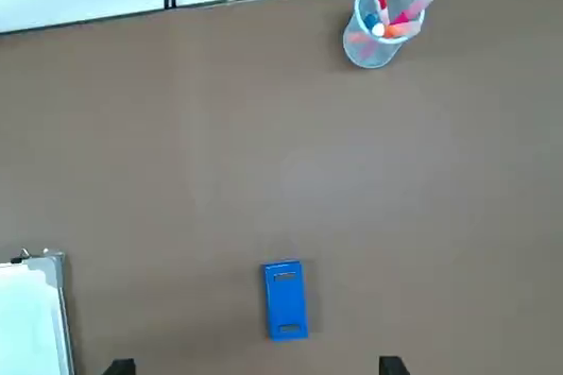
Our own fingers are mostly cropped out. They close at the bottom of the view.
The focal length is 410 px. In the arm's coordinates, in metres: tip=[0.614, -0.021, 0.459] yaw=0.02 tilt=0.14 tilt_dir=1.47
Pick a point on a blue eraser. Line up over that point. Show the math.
Blue eraser: at (284, 277)
Where the gripper would land: (274, 261)
Offset right in the image ≈ 0.015 m
Offset up in the image ≈ -0.020 m
Image right, in the arm's axes = (cos(yaw), sin(yaw)) = (cos(0.02), sin(0.02)) = (1.000, 0.020)
Image up, in the arm's axes = (-sin(yaw), cos(yaw)) = (-0.020, 1.000)
Move = offset right * image right + offset up * image up = 0.015 * (1.000, 0.020) + (-0.020) * (-0.020, 1.000) = (0.015, -0.020) m
New position = tip + move = (0.614, -0.021) + (0.015, -0.020) = (0.629, -0.041) m
Length of the move = sqrt(0.015^2 + (-0.020)^2) = 0.025 m
Already lined up (within 0.02 m)? 0.025 >= 0.02, so no
